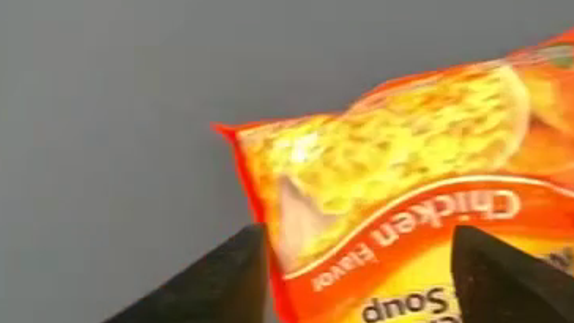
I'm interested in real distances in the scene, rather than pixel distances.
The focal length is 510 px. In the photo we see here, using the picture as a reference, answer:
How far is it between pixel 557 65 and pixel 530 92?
0.015 m

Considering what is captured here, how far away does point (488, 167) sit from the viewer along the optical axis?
168 millimetres

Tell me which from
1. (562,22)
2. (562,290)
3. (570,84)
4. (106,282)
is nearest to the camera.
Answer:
(562,290)

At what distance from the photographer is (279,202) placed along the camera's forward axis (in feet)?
0.620

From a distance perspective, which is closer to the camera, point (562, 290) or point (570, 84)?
point (562, 290)

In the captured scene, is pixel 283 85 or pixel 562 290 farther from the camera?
pixel 283 85

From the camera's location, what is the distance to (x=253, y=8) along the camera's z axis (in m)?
0.213

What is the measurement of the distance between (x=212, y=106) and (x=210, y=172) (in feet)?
0.094

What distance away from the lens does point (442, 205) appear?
170 mm

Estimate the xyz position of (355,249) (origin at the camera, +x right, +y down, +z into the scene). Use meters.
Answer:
(0.024, 0.031, 0.178)

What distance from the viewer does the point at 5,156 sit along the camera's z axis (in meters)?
0.235

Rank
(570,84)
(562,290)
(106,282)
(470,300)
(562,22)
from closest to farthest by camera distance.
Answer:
1. (562,290)
2. (470,300)
3. (570,84)
4. (562,22)
5. (106,282)

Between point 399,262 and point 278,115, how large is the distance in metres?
0.081

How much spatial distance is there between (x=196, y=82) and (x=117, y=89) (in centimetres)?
3.5

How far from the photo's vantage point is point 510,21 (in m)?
0.199

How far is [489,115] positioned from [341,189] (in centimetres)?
5.7

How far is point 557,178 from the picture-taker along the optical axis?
0.166 m

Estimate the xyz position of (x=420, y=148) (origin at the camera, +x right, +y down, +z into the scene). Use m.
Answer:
(0.046, -0.004, 0.174)

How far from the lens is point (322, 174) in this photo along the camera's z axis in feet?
0.601

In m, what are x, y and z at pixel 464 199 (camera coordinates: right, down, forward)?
(0.060, 0.013, 0.169)

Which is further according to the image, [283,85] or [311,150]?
[283,85]

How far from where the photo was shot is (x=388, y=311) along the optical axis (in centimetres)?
17.5

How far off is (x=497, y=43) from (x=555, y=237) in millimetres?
81
